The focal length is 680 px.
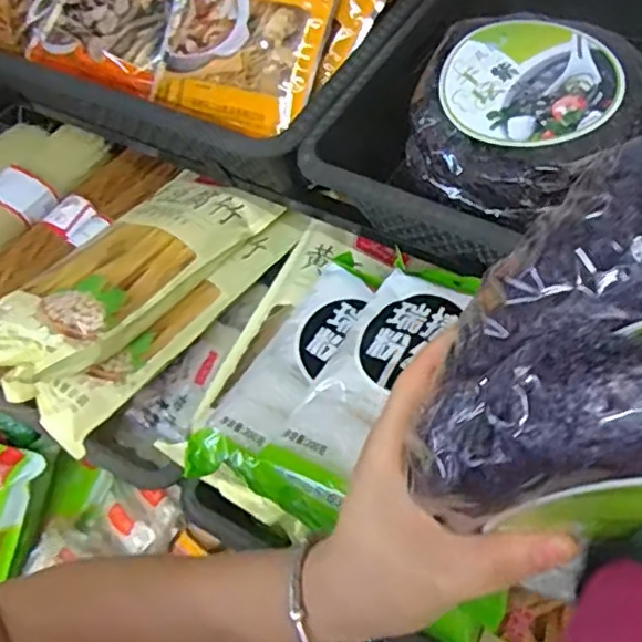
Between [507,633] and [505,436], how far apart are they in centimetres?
42.4

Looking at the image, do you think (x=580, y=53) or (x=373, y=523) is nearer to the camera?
(x=373, y=523)

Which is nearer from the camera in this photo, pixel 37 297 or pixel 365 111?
pixel 365 111

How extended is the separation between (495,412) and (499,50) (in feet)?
1.286

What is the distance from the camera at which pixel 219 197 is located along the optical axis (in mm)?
750

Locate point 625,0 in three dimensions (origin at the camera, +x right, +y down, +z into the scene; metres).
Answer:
(0.306, -0.323, 0.615)

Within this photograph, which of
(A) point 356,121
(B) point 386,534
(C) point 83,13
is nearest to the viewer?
(B) point 386,534

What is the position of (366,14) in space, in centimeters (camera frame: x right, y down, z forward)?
(4.5, -27.7, 59.9)

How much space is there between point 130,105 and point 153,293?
0.567 feet

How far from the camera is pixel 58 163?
91.7 cm

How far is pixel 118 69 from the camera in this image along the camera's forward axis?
0.743 meters

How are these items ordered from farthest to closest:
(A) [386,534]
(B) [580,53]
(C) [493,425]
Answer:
(B) [580,53]
(A) [386,534]
(C) [493,425]

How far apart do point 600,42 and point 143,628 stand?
1.588 ft

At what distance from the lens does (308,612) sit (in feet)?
0.957

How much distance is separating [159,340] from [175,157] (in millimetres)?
186

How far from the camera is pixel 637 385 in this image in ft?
0.576

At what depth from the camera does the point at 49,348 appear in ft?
2.138

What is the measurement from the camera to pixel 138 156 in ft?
3.002

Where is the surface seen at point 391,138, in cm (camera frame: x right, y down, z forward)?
(6.9, -16.9, 61.4)

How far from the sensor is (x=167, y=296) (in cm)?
69.4

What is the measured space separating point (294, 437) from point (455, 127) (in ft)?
0.860

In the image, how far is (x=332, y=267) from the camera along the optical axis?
0.651m

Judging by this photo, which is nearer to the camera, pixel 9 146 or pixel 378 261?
pixel 378 261
